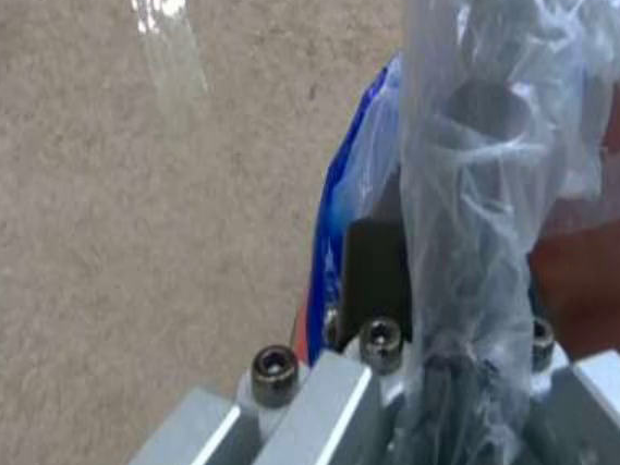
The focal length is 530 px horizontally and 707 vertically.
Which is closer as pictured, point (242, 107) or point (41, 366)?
point (41, 366)

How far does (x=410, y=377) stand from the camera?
0.095 meters

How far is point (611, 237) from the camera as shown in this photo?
0.658 feet

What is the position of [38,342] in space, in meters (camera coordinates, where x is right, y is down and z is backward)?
(-0.185, 0.057, -0.396)

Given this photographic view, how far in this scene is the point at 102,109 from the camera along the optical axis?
447mm

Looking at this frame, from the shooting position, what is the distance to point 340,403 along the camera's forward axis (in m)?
0.079

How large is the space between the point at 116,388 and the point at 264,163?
16.7 centimetres

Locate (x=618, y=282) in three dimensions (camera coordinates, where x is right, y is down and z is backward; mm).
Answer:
(126, 16, -205)

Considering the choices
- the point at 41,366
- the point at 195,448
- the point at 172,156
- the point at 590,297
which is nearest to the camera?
the point at 195,448

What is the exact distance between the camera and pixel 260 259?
0.427m

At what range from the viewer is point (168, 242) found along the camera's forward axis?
0.424 meters

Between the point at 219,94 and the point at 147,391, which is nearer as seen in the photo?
the point at 147,391

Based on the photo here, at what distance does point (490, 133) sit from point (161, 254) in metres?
0.358

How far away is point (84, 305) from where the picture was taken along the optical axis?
1.329 ft

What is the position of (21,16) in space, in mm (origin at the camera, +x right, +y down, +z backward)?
(-233, -133, -461)

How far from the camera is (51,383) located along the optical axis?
0.390m

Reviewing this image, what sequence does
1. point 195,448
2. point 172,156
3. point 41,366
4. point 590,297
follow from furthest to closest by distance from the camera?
point 172,156 > point 41,366 > point 590,297 > point 195,448

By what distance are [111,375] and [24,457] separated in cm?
6.3

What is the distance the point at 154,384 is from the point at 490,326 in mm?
344

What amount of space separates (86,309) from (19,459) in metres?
0.081

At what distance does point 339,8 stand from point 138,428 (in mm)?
317

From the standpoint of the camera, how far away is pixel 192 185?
1.435 feet

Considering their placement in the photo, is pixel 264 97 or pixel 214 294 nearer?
pixel 214 294
